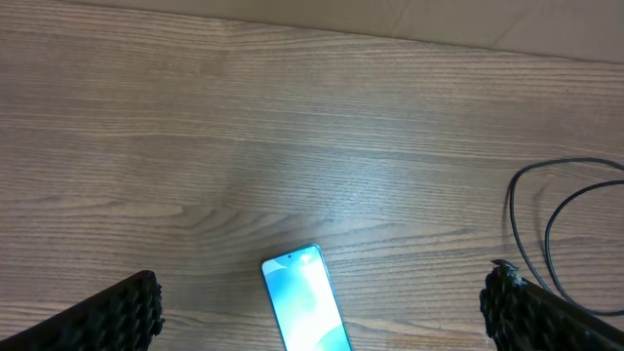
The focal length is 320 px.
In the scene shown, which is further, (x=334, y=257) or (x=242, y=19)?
(x=242, y=19)

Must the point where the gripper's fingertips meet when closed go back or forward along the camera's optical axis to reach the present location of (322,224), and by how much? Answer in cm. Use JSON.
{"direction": "forward", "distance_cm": 30.7}

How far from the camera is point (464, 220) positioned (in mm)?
419

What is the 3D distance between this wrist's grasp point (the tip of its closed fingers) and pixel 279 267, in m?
0.301

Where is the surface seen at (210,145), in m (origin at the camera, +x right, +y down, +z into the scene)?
(-0.131, -0.039, 0.404)

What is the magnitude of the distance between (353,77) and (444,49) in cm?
14.2

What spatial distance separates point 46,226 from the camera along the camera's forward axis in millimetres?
374

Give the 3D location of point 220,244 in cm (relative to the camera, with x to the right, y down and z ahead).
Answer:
(-11.3, 8.3, 38.8)

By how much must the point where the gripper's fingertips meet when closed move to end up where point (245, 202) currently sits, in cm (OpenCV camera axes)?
(-8.4, -0.1, 30.3)

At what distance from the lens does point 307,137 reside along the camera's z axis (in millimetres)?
416

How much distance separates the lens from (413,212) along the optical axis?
0.415m

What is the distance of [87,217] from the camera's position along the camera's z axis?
0.379 m

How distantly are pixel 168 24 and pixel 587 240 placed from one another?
0.641 meters

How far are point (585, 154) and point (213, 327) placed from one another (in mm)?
556

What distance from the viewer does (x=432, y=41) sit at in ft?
1.475

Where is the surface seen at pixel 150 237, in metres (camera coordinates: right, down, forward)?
(-0.197, 0.074, 0.382)

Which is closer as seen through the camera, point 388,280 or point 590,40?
point 388,280

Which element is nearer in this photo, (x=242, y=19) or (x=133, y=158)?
(x=133, y=158)

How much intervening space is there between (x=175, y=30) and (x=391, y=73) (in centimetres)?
29.8

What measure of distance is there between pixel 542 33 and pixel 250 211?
1.489 ft

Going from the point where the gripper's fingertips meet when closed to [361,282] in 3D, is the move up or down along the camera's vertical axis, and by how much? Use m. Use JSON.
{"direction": "down", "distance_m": 0.099}

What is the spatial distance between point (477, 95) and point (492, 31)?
8.4 centimetres

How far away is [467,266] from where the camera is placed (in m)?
0.411

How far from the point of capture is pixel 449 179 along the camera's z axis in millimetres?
425

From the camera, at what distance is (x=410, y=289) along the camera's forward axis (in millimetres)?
401
